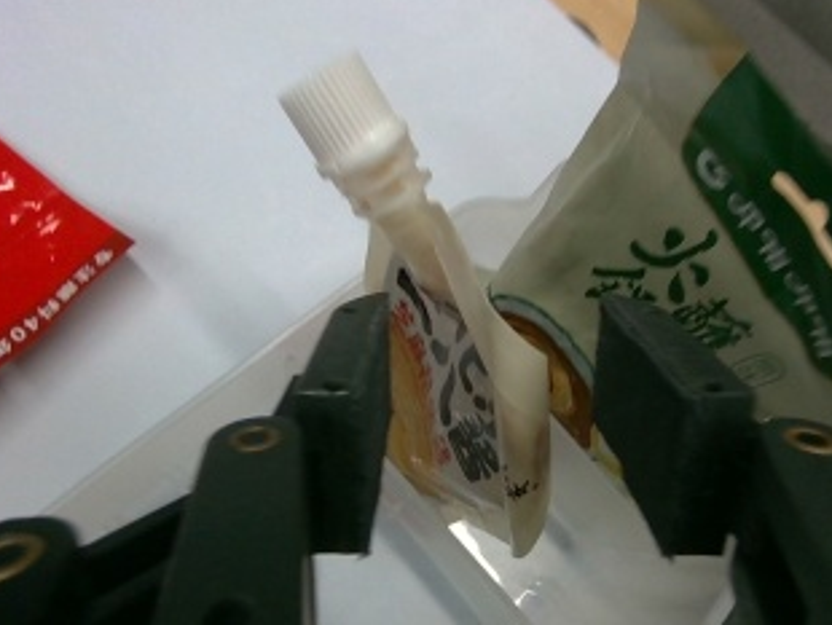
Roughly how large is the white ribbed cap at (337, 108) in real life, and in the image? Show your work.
Actual span ~ 1.5 cm
Opposite edges: (317, 76), (367, 156)
Apparent span = sqrt((367 - 317)**2 + (156 - 76)**2) = 94 px
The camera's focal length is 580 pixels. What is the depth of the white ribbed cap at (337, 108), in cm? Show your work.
Distance = focal length * actual span / apparent span = 580 * 1.5 / 94 = 9.3 cm
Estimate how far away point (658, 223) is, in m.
0.175
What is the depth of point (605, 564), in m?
0.232
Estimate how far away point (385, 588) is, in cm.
22.1
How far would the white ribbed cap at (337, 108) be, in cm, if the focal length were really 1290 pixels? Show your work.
Distance = focal length * actual span / apparent span = 1290 * 1.5 / 94 = 20.6 cm
